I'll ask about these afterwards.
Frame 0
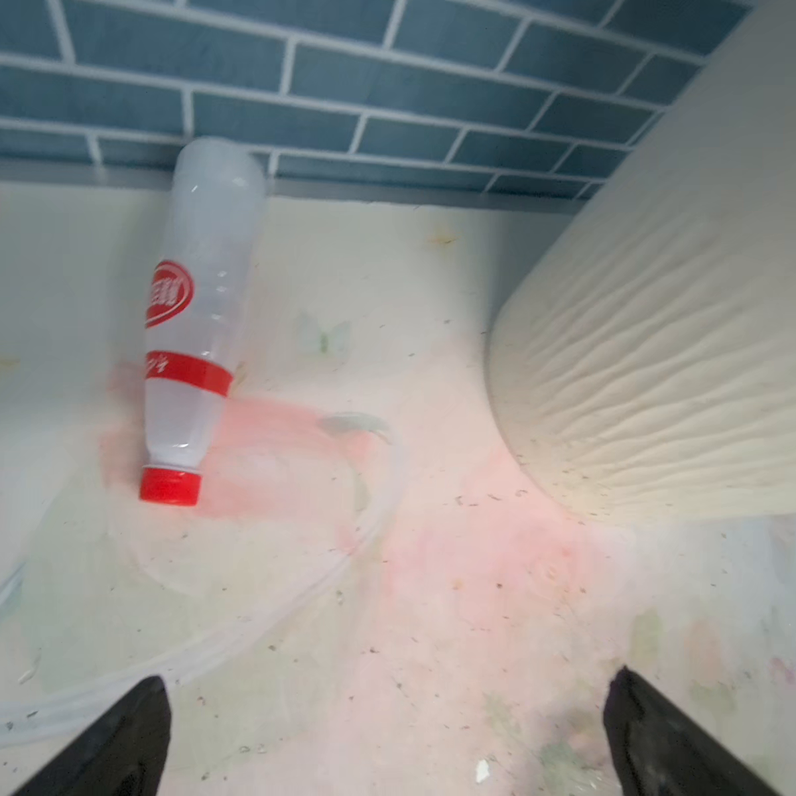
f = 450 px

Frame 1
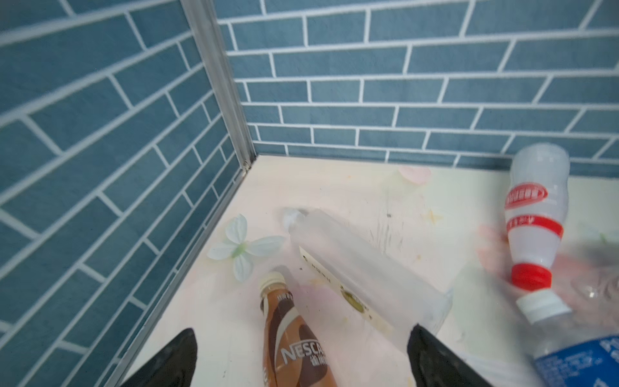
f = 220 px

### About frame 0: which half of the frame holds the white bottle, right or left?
Left.

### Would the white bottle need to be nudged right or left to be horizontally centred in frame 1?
Left.

